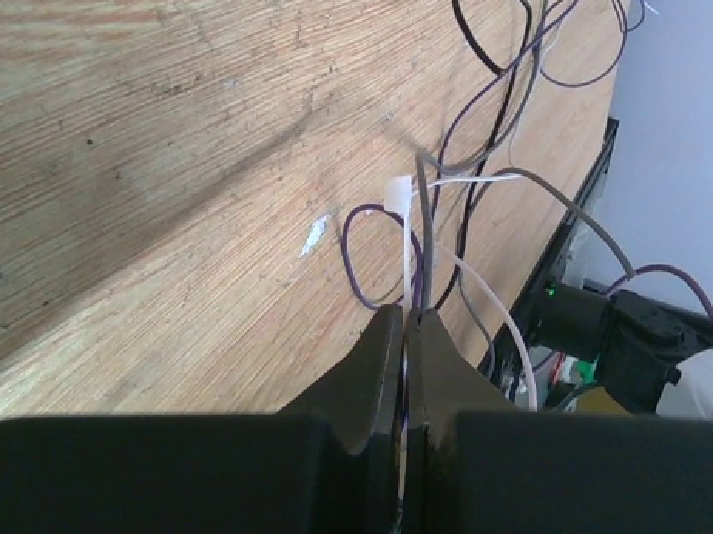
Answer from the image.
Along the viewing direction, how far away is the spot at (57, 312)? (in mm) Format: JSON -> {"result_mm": 126}
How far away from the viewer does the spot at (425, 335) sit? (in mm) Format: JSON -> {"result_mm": 118}
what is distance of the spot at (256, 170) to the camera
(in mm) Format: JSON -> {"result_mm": 166}
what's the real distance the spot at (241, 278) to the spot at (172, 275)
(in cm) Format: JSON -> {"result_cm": 2.7}
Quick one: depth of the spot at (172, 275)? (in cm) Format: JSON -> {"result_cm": 15.0}
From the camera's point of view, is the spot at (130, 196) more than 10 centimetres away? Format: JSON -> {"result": true}
